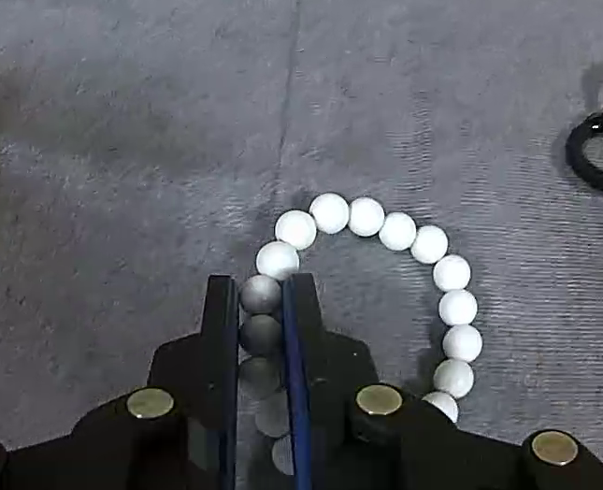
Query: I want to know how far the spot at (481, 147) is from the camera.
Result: The spot at (481, 147) sits about 0.167 metres away.
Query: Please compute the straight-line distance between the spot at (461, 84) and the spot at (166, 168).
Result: 0.098 metres or so.
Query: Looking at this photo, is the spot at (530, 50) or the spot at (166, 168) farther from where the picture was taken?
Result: It's the spot at (530, 50).
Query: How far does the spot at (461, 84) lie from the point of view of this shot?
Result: Looks like 0.178 metres.
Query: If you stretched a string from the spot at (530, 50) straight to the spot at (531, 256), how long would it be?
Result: 0.085 metres or so.
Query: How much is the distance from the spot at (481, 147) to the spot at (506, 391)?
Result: Estimated: 0.074 metres.
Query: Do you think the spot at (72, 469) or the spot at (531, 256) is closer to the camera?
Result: The nearer one is the spot at (72, 469).
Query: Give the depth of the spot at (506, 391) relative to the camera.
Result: About 0.135 metres from the camera.
